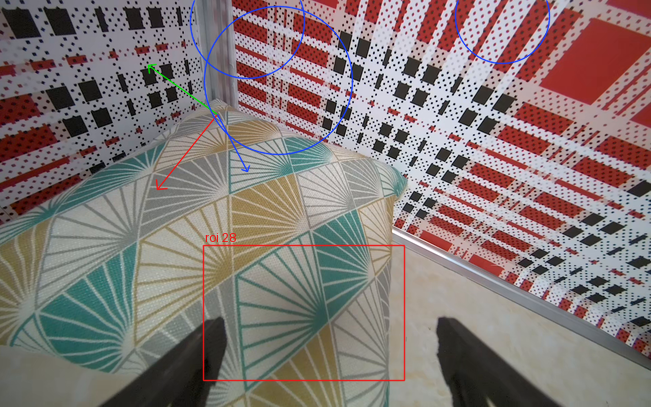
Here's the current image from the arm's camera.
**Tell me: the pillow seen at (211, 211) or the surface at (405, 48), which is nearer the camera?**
the pillow seen at (211, 211)

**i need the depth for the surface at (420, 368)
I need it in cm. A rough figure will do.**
32cm

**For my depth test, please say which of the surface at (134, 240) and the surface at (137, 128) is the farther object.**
the surface at (137, 128)

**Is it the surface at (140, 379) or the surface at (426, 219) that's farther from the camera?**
the surface at (426, 219)

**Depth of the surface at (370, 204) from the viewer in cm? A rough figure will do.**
29cm

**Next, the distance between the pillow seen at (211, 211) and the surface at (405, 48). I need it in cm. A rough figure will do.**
33cm

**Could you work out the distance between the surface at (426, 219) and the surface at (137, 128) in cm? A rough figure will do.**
56cm

